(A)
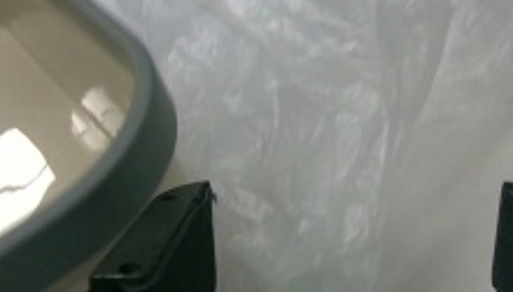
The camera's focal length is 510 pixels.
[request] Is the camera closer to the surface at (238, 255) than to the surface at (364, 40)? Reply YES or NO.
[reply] YES
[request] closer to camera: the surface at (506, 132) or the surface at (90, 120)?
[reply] The surface at (506, 132)
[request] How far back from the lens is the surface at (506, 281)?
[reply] 0.092 metres
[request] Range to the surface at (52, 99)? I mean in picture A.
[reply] 0.262 metres
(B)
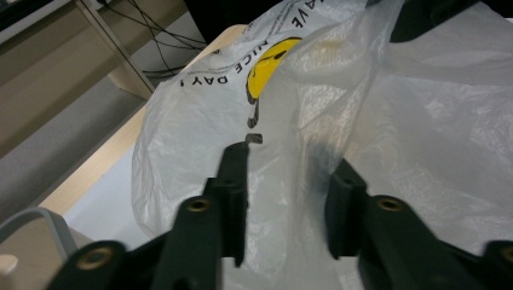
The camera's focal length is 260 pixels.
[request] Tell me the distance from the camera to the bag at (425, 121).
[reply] 0.243 metres
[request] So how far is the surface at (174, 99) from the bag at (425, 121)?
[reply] 0.239 metres
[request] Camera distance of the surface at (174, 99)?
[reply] 0.257 metres
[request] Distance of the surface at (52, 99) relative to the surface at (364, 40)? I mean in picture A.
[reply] 0.154 metres
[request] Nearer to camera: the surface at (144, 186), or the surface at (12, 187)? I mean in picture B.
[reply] The surface at (144, 186)
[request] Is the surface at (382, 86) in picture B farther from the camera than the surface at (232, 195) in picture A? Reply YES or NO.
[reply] YES
